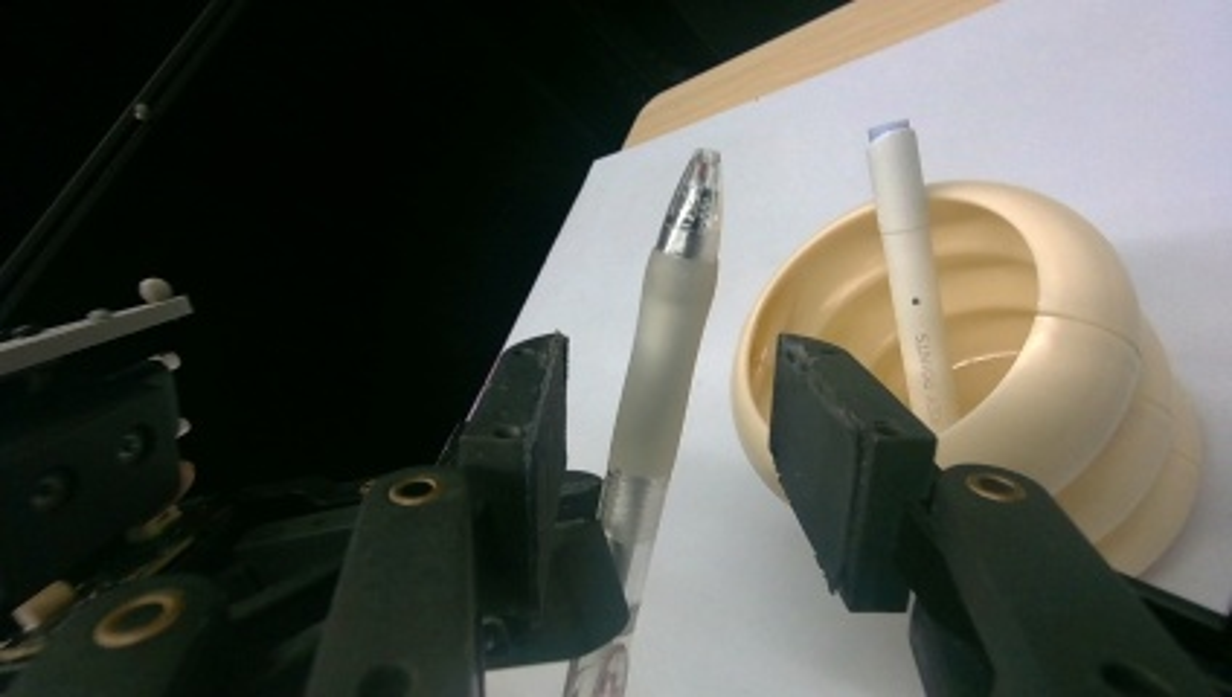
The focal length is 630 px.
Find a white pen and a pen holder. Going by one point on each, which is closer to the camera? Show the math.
White pen: at (681, 265), depth ≈ 9.7 cm
Pen holder: at (1076, 413), depth ≈ 12.8 cm
Comparison: 9.7 < 12.8
Answer: white pen
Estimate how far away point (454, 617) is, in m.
0.055
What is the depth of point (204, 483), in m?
1.073
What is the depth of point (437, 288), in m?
1.314
